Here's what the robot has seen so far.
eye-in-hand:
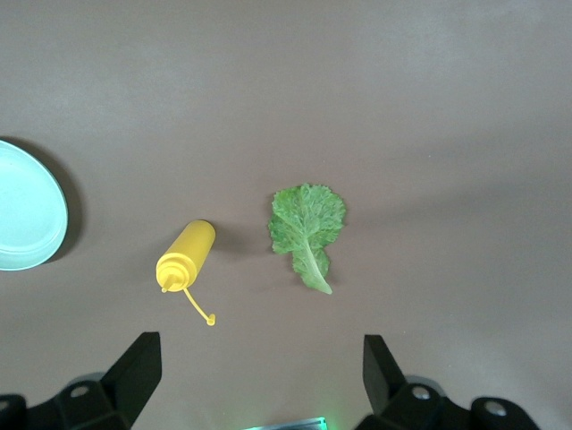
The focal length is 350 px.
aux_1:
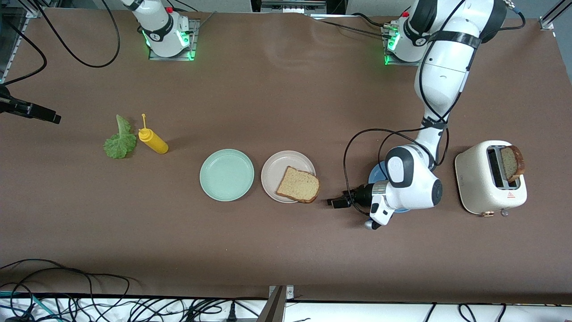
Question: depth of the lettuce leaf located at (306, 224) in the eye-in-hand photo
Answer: 20.2 inches

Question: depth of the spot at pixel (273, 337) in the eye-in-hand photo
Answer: 23.5 inches

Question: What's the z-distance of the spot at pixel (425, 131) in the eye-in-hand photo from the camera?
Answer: 19.6 inches

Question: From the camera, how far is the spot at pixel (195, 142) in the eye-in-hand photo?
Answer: 19.5 inches

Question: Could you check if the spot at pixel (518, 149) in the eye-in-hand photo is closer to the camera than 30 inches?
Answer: Yes

